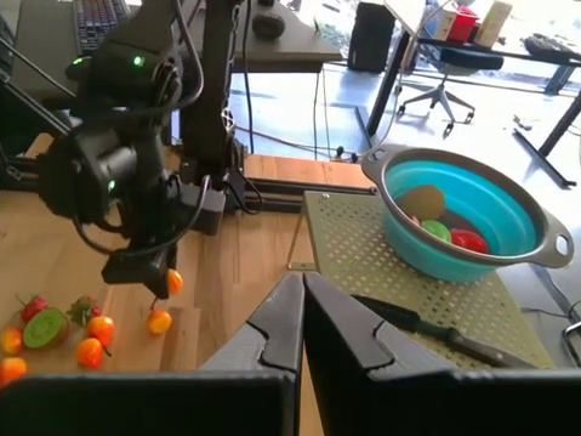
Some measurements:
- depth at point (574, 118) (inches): 113
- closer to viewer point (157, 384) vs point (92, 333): point (157, 384)
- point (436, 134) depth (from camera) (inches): 121
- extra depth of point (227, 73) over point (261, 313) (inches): 19
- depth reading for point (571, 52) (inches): 87
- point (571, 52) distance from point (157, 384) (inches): 112
